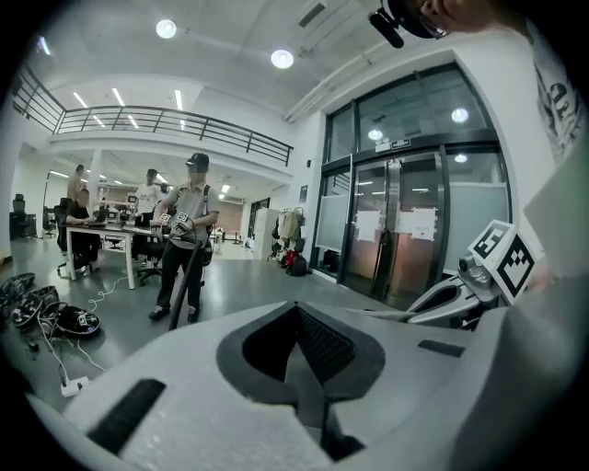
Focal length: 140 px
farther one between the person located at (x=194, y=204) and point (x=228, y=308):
point (x=228, y=308)
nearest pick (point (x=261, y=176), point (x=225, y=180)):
point (x=261, y=176)
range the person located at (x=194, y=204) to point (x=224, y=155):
9.5 feet
